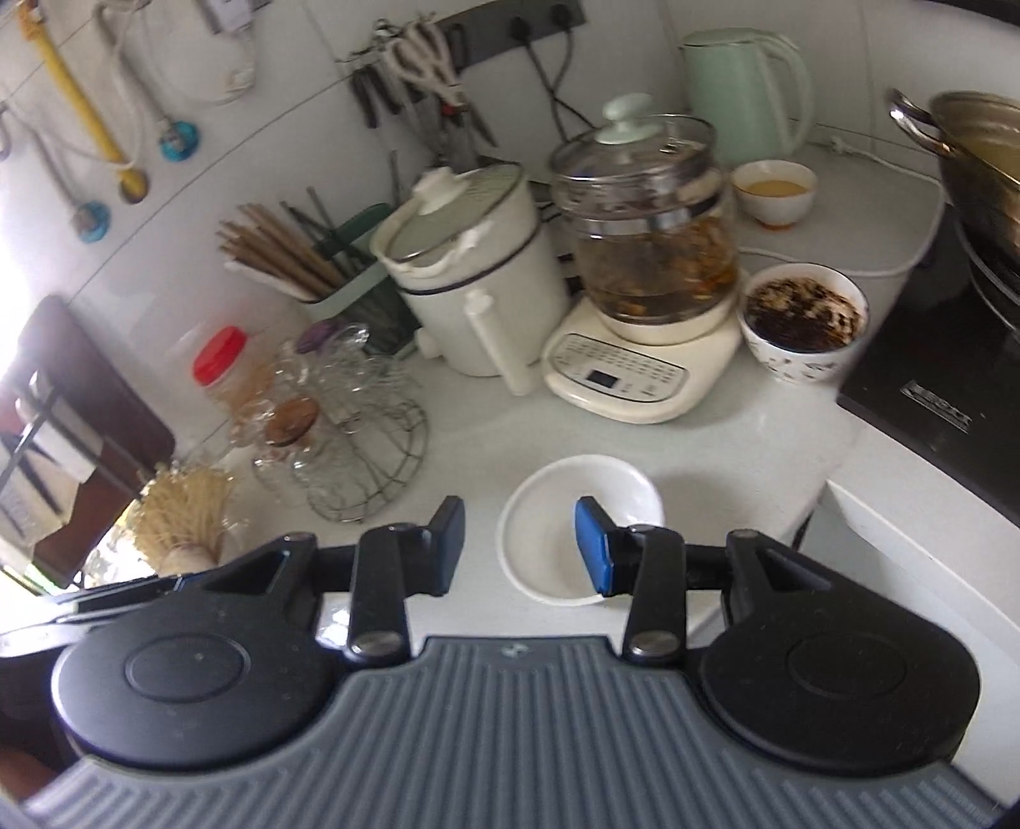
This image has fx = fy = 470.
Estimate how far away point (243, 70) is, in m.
0.41
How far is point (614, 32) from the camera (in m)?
0.65
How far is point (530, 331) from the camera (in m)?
0.48
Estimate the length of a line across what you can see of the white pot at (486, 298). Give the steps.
Actual size ≈ 15.7 cm
Edges: (411, 307), (554, 254)
Size in the image = √((554 − 411)² + (307 − 254)²) = 153 px
